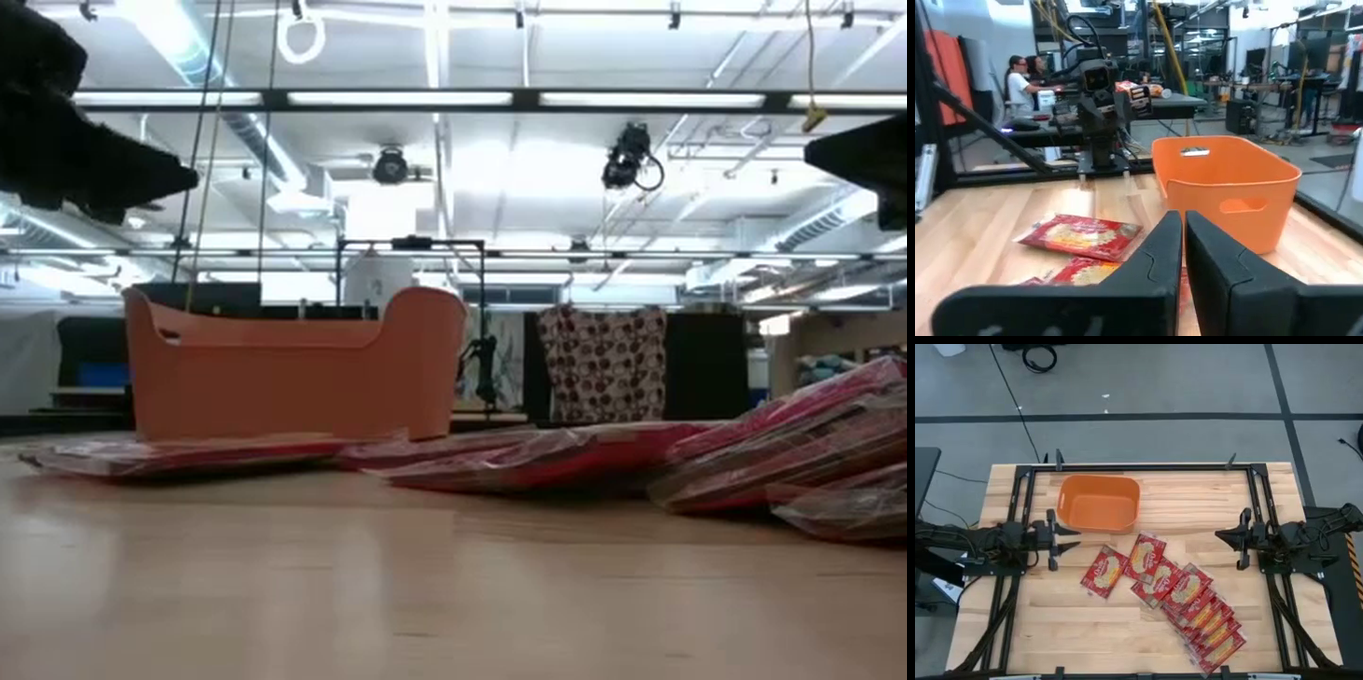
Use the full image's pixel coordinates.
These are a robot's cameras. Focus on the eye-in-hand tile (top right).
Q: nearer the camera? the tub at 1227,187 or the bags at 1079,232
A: The tub
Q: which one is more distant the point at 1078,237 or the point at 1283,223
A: The point at 1078,237
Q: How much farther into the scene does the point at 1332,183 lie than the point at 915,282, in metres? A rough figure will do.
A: 2.42 m
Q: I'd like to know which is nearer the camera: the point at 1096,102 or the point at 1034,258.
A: The point at 1034,258
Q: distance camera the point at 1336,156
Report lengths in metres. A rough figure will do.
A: 3.65 m
